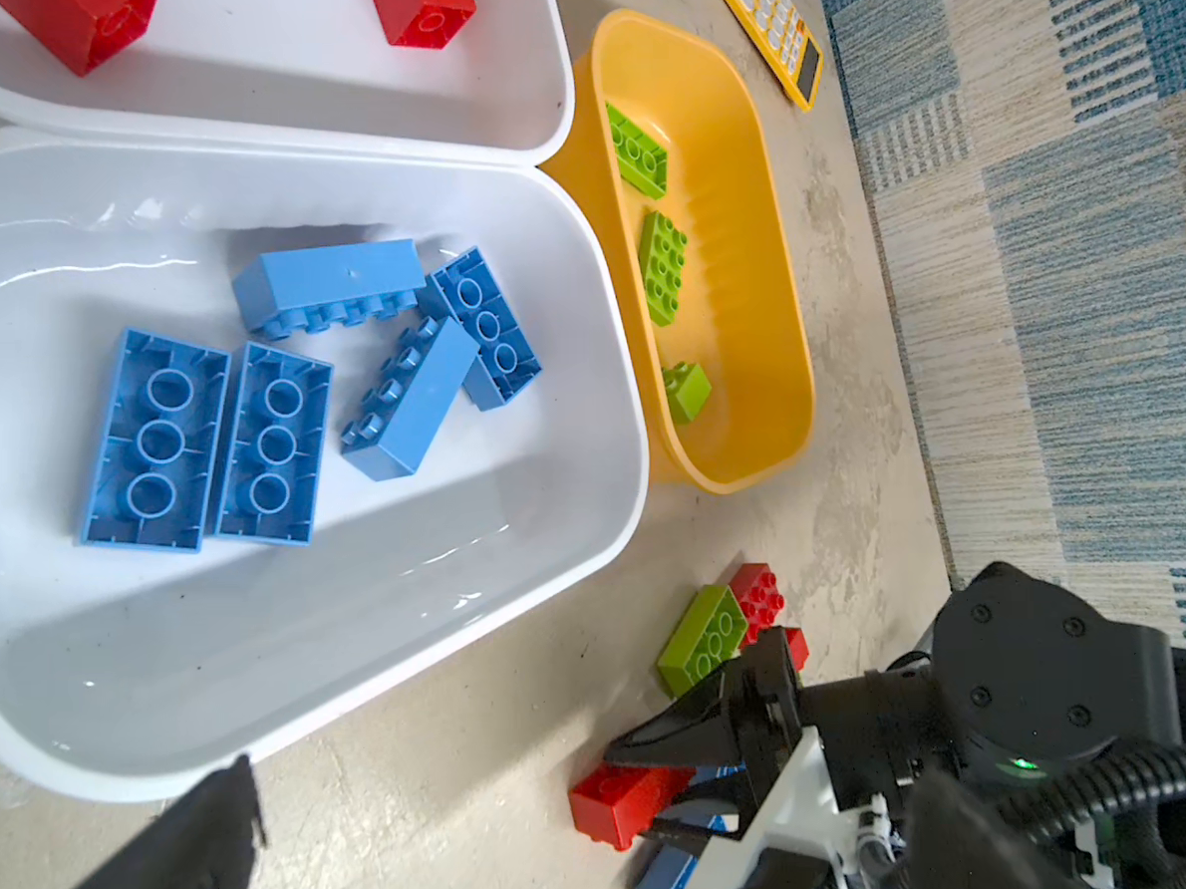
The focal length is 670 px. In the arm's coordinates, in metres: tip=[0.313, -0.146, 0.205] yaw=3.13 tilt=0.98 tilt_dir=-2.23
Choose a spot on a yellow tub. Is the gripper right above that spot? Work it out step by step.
Yellow tub: pixel (651, 69)
Where the gripper would land: (260, 722)
Error right in the image ≈ 0.190 m
Error up in the image ≈ 0.325 m
Image right, in the arm's axes = (cos(yaw), sin(yaw)) = (cos(3.13), sin(3.13)) = (-1.000, 0.012)
Image up, in the arm's axes = (-sin(yaw), cos(yaw)) = (-0.012, -1.000)
Move = error right × image right + error up × image up = 0.190 × (-1.000, 0.012) + 0.325 × (-0.012, -1.000) = (-0.194, -0.323) m
Goal = tip + move = (0.313, -0.146) + (-0.194, -0.323) = (0.119, -0.469) m
Length of the move = √((-0.194)² + (-0.323)²) = 0.377 m
Lined up (within 0.02 m)? 0.377 ≥ 0.02, so no
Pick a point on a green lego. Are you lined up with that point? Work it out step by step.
Green lego: pixel (711, 634)
Where the gripper would land: (260, 722)
Error right in the image ≈ 0.265 m
Error up in the image ≈ 0.018 m
Image right, in the arm's axes = (cos(yaw), sin(yaw)) = (cos(3.13), sin(3.13)) = (-1.000, 0.012)
Image up, in the arm's axes = (-sin(yaw), cos(yaw)) = (-0.012, -1.000)
Move = error right × image right + error up × image up = 0.265 × (-1.000, 0.012) + 0.018 × (-0.012, -1.000) = (-0.265, -0.015) m
Goal = tip + move = (0.313, -0.146) + (-0.265, -0.015) = (0.048, -0.161) m
Length of the move = √((-0.265)² + (-0.015)²) = 0.265 m
Lined up (within 0.02 m)? 0.265 ≥ 0.02, so no
